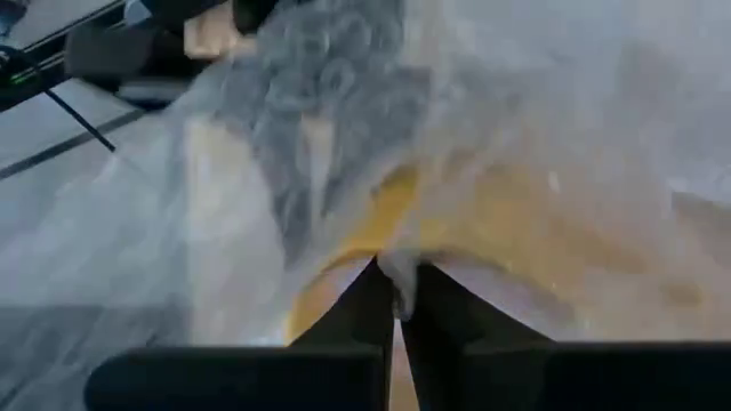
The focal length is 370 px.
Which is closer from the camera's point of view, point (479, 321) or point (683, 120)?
point (479, 321)

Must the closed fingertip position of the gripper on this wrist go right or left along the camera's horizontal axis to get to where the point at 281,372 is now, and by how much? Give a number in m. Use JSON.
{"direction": "left", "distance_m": 0.018}

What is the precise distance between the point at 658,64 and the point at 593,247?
4.48 inches

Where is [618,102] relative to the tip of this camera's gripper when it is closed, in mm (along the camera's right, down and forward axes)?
(128, -76, 91)

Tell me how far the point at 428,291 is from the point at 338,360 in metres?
0.046

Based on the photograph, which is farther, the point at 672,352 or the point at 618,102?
the point at 618,102

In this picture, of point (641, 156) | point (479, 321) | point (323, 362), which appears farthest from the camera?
point (641, 156)

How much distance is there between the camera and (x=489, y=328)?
6.2cm

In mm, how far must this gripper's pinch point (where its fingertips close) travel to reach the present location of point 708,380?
77

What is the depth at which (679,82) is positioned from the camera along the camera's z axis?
0.646ft

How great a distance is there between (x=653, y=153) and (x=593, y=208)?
4.6 cm

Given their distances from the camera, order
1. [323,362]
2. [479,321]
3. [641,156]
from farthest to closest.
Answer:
1. [641,156]
2. [479,321]
3. [323,362]

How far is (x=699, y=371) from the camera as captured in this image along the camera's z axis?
0.035m

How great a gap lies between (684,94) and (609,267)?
10.7cm

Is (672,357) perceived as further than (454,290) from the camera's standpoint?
No

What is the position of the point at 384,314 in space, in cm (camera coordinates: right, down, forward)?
(0.4, 2.1, 7.1)

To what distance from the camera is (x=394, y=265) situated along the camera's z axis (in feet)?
0.303

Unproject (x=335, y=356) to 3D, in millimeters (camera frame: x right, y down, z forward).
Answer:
(-3, 14, 34)

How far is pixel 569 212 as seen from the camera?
0.599ft

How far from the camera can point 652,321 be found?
6.15 inches

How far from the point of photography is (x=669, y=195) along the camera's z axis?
0.589ft

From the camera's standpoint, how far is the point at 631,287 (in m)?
0.167

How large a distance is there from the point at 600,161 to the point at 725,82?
0.076 metres

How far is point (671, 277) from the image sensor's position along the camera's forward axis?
0.165 metres

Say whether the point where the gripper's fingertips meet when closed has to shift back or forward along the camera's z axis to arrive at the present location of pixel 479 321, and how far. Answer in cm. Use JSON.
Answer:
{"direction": "back", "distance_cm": 4.5}

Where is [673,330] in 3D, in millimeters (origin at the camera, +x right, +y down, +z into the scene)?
(128, 51, 152)
